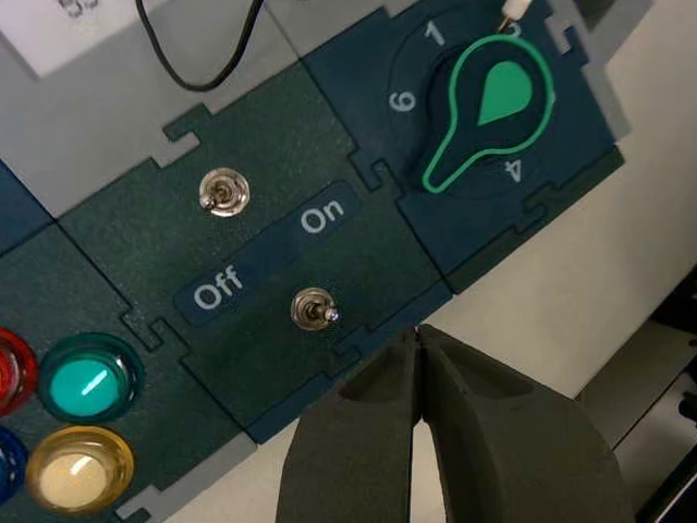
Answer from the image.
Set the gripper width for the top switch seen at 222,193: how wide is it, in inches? ~0.7 in
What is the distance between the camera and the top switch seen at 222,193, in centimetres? ~18.5 cm
